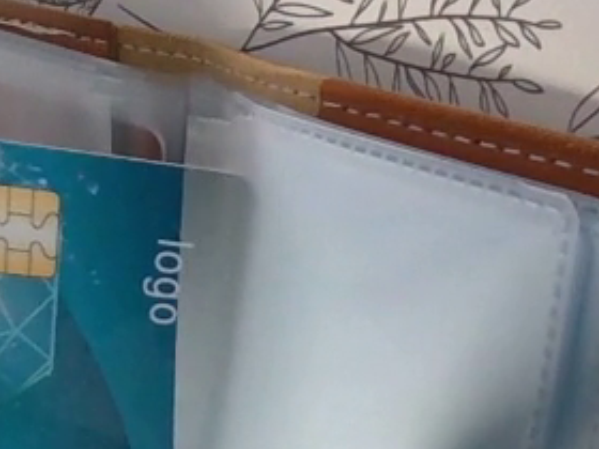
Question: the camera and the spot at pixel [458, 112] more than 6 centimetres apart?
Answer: Yes.

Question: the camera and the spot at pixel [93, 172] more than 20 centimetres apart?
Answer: No.

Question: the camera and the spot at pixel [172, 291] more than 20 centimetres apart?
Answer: No.

